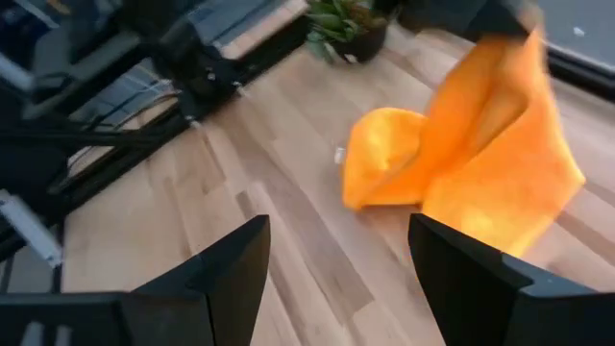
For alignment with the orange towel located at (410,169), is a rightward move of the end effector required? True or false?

true

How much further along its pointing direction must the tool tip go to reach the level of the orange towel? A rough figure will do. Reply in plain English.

The approach depth from the fingertips to the orange towel is about 19 cm.

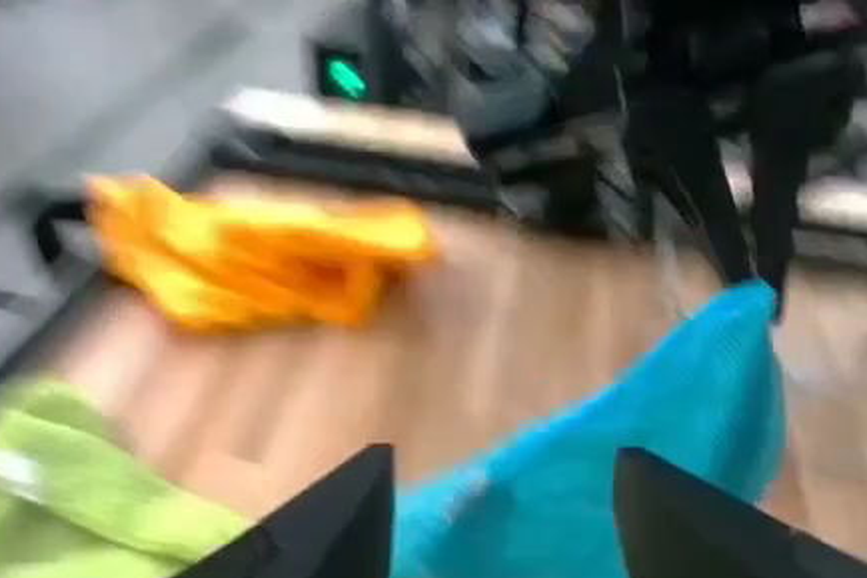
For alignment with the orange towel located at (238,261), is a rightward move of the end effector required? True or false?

false

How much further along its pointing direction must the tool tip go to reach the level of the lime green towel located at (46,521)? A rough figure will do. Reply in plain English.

The approach depth from the fingertips to the lime green towel located at (46,521) is about 20 cm.

